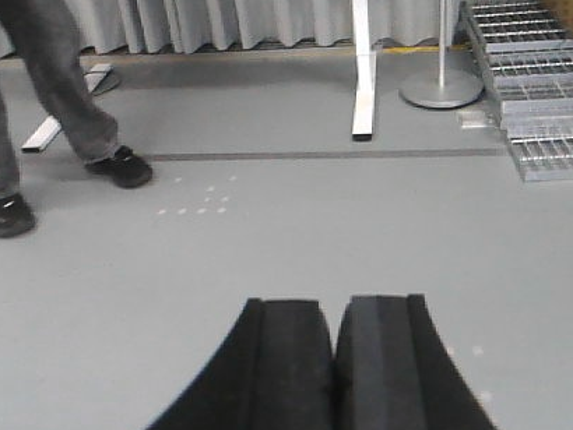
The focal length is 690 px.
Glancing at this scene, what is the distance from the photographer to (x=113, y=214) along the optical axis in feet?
5.985

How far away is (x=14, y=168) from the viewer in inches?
70.66

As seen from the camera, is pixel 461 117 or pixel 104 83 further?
pixel 104 83

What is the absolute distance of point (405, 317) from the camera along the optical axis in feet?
0.425

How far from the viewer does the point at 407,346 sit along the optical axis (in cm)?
11.6

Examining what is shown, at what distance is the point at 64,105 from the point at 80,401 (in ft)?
2.657

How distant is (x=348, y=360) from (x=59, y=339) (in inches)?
56.64

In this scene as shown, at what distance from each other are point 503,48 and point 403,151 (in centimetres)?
44.3

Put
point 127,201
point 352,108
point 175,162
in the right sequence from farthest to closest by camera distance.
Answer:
point 352,108
point 175,162
point 127,201

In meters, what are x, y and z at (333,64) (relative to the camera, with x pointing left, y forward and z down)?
(-0.170, 2.476, -0.550)

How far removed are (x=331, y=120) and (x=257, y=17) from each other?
2.245 feet

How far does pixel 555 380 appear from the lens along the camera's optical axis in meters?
1.213

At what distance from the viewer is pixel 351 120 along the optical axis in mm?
2109

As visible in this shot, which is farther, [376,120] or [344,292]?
[376,120]

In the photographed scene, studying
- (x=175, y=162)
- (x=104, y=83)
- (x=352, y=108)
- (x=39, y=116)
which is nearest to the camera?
(x=175, y=162)

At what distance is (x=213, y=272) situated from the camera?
1.577 metres

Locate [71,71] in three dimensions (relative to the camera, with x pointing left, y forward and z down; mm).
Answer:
(536, 1754, -361)

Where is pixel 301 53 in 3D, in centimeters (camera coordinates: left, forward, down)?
(-5.5, 257.0, -61.2)

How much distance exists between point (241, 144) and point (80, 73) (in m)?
0.499

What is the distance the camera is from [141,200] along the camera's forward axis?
1862 millimetres

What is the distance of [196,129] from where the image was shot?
7.133 feet

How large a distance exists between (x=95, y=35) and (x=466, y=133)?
1.511 m

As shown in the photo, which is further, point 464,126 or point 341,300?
point 464,126
